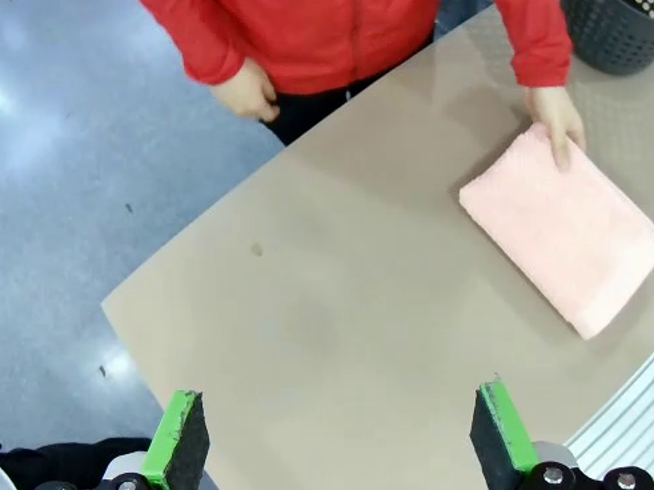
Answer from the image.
(1) If you measured from the camera, how much farther would the spot at (123,402) be than the spot at (461,139)? Roughly is fine. Write numbers in words.
Solution: Eight hundred eighty-two millimetres.
(2) How far is the spot at (557,269) from where the picture was taken? Roughly is fine. Write numbers in words.
Solution: Five hundred eighty-four millimetres.
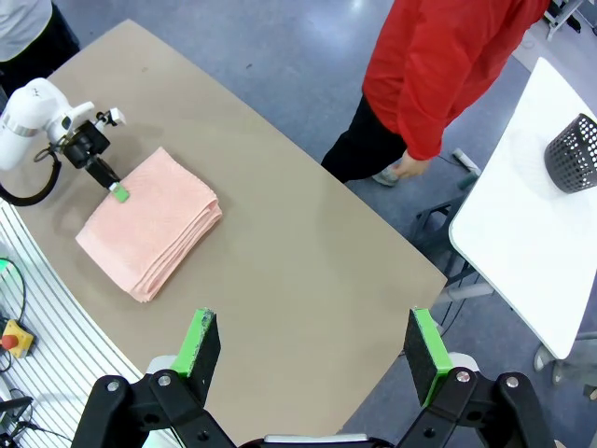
(3) If you measured from the camera, how much farther would the spot at (499,125) be than the spot at (162,336)? Roughly is fine. Write numbers in words.
Solution: One thousand five hundred thirty-seven millimetres.
(4) How far is the spot at (87,44) from where the picture was taken? Roughly is fine. Write numbers in words.
Solution: One thousand eight hundred seven millimetres.
